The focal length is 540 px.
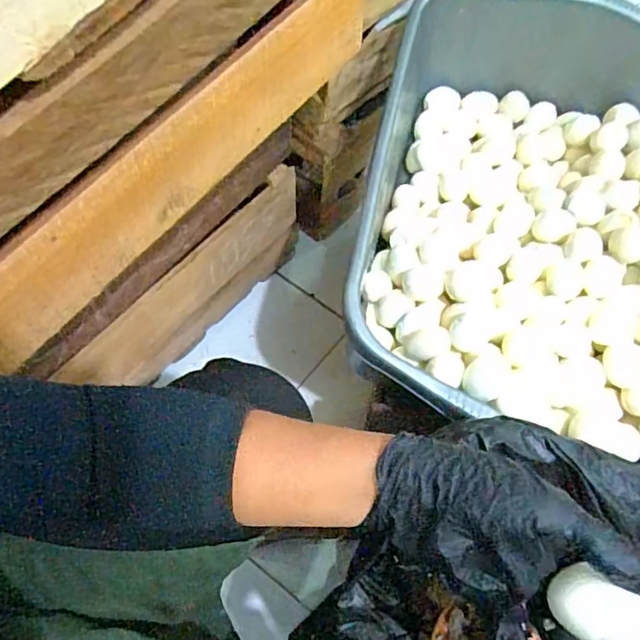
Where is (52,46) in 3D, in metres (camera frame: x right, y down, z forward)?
(-0.153, -0.151, 0.329)

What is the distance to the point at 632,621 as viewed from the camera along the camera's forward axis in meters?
0.247

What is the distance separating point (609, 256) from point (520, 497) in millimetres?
504

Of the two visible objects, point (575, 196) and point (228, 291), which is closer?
point (575, 196)

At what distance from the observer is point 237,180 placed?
73.5 centimetres

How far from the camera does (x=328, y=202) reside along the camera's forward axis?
971mm

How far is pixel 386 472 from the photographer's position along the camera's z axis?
0.922 ft

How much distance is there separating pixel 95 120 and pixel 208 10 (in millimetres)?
113

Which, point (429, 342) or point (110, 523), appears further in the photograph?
point (429, 342)

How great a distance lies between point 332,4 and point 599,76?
45.9 cm

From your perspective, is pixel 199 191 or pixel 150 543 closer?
pixel 150 543

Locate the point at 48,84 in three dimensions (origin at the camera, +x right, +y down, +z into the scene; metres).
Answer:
(-0.162, -0.135, 0.339)

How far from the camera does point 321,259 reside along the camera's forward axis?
991mm

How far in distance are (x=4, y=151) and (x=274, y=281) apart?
0.628 metres

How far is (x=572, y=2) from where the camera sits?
0.770 metres

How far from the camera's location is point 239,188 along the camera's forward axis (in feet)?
2.469

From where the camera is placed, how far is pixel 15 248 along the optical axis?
0.392 m

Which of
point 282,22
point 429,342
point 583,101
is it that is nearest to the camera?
point 282,22

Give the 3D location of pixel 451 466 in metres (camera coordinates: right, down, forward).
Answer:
(0.068, 0.078, 0.274)

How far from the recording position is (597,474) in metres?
0.414

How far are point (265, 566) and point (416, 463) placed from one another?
1.763ft

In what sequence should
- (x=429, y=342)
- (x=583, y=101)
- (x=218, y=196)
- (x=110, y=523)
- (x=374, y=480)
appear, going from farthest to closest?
(x=583, y=101), (x=218, y=196), (x=429, y=342), (x=110, y=523), (x=374, y=480)

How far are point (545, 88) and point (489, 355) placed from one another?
468 millimetres
